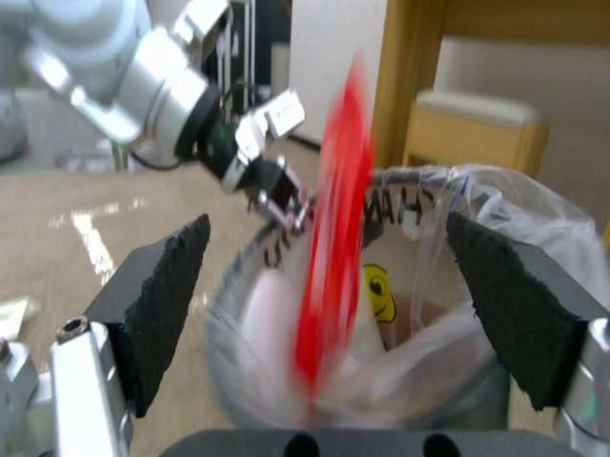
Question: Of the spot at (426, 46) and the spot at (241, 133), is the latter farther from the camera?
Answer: no

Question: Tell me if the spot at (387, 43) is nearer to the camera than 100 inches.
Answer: yes

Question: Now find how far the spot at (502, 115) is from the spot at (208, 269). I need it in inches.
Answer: Approximately 35.9 inches.

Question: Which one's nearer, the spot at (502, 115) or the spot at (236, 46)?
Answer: Going with the spot at (502, 115).

